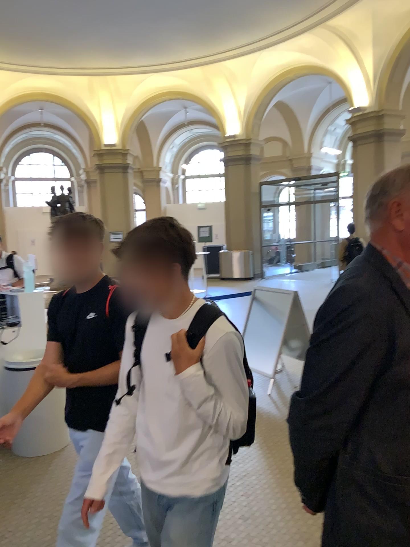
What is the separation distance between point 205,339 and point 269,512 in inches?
69.0

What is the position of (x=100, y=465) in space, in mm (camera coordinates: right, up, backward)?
(-352, -647, -1521)

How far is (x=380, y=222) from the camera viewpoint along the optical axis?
1.13 metres

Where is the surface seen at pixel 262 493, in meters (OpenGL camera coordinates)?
(0.35, -1.35, -2.78)

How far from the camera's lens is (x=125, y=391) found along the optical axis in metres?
1.60

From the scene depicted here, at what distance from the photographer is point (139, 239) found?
4.35 ft

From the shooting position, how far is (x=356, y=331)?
1.00m

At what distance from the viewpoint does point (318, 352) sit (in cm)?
105

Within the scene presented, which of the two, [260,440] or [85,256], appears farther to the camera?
[260,440]

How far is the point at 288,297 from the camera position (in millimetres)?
4746

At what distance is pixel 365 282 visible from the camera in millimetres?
1019

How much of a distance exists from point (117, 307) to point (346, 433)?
3.40 feet

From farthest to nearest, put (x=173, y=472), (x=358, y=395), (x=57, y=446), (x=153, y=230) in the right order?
1. (x=57, y=446)
2. (x=173, y=472)
3. (x=153, y=230)
4. (x=358, y=395)

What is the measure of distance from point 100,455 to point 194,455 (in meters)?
0.36

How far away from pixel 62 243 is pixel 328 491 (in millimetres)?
1272

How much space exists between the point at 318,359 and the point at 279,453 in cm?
245

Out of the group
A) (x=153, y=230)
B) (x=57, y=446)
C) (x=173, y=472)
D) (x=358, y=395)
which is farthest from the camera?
(x=57, y=446)

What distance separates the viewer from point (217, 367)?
1.34 m

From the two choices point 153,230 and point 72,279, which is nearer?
point 153,230

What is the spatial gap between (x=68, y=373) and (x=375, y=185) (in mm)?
1328

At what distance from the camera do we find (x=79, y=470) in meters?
1.95

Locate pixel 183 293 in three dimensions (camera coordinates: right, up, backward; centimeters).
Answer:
(-7, -7, -145)
